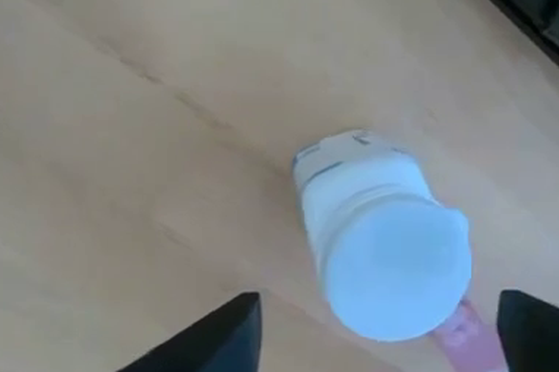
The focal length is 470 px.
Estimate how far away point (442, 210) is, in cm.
11.8
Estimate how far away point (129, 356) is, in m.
0.20
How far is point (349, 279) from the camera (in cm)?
11.9
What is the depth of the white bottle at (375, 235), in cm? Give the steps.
True size ≈ 3.9 cm
Opposite edges: (313, 252), (462, 213)
Size in the image = √((462 − 313)² + (252 − 213)²) = 154 px
Distance from the camera = focal length × true size / size in the image = 470 × 3.9 / 154 = 11.9 cm
